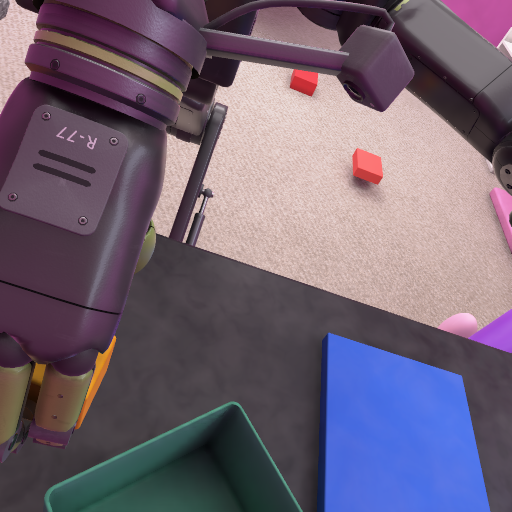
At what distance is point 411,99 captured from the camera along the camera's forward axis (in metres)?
3.262

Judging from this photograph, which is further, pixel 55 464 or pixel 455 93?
pixel 455 93

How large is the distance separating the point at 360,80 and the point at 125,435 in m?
0.361

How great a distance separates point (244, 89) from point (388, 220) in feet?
3.454

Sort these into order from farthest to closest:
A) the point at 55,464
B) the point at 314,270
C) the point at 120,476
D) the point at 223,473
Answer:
the point at 314,270
the point at 223,473
the point at 55,464
the point at 120,476

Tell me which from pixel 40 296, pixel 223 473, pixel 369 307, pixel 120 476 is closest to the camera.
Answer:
pixel 40 296

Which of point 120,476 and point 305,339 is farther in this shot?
point 305,339

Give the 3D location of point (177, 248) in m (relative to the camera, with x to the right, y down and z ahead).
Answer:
(-0.097, -0.009, 0.589)

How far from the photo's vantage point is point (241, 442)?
0.386 meters

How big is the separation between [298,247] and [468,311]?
75.4cm

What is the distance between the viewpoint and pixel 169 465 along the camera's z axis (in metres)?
0.414

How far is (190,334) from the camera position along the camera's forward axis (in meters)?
0.514

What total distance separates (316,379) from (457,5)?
4.414 metres

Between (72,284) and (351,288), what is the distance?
1.699 m

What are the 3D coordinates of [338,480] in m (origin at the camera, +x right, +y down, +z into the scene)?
(0.076, 0.208, 0.442)

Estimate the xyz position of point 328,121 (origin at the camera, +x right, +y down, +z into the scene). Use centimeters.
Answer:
(40.0, -74.2, 263.8)

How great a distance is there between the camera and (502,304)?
81.13 inches

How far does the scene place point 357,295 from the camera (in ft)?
5.874

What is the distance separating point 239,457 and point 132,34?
336 mm

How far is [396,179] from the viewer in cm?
246.7

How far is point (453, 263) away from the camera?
7.022ft

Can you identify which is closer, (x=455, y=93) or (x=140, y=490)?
(x=140, y=490)

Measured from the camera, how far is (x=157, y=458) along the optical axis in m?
0.380
